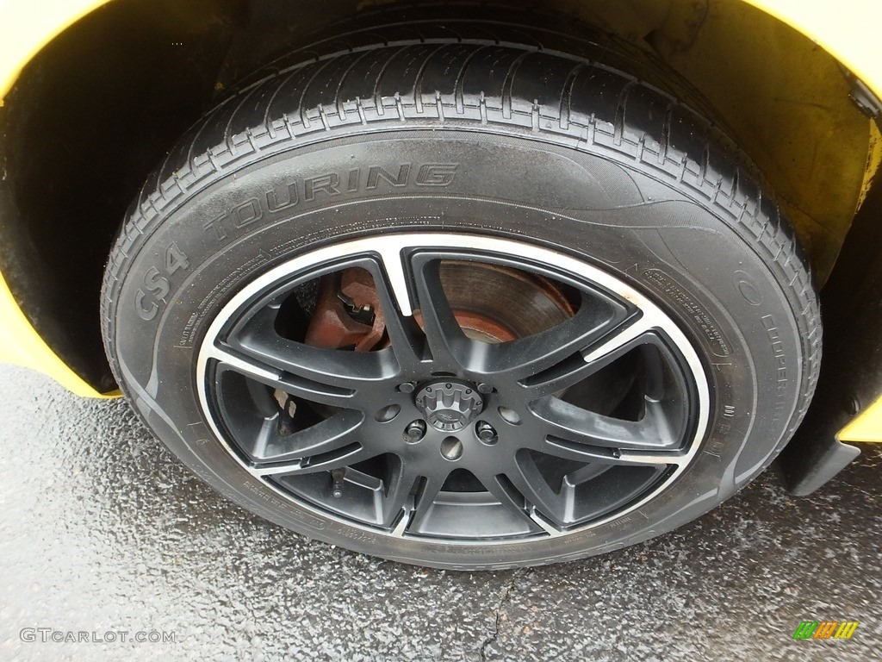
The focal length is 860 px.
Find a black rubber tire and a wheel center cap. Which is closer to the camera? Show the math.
Black rubber tire: at (505, 183), depth ~ 67.8 cm
Wheel center cap: at (449, 404), depth ~ 81.1 cm
Comparison: 67.8 < 81.1
Answer: black rubber tire
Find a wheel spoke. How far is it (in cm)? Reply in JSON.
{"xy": [306, 356], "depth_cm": 80.8}
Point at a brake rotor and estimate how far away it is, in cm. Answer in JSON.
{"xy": [466, 295], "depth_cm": 91.3}
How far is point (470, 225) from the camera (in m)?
0.700
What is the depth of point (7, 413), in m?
1.179
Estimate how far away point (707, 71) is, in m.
0.851
